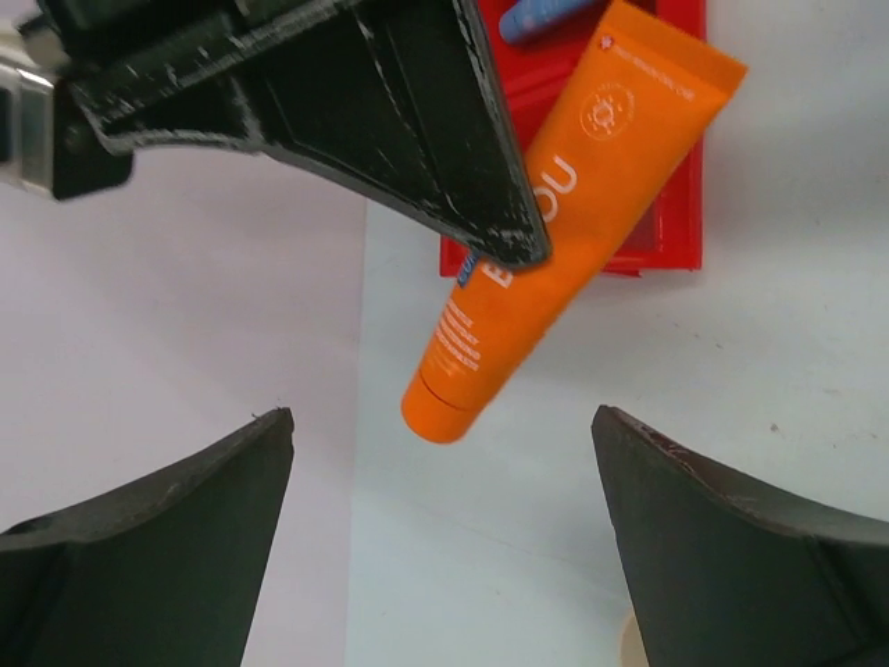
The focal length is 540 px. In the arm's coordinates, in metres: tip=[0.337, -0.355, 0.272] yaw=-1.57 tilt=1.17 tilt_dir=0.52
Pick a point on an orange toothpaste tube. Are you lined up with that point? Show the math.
Orange toothpaste tube: at (646, 89)
Going straight down, the gripper lands at: (775, 377)
Error right in the image ≈ 0.053 m (as if seen from straight overhead; perspective puts the point's pixel left of the landing spot)
Error up in the image ≈ 0.074 m
Image right, in the arm's axes = (cos(yaw), sin(yaw)) = (cos(-1.57), sin(-1.57)) = (0.001, -1.000)
Image up, in the arm's axes = (-sin(yaw), cos(yaw)) = (1.000, 0.001)
Move = error right · image right + error up · image up = 0.053 · (0.001, -1.000) + 0.074 · (1.000, 0.001) = (0.074, -0.053) m
New position = tip + move = (0.337, -0.355) + (0.074, -0.053) = (0.411, -0.408) m
Length of the move = √(0.074² + (-0.053)²) = 0.091 m
Lined up (within 0.02 m)? 0.091 ≥ 0.02, so no
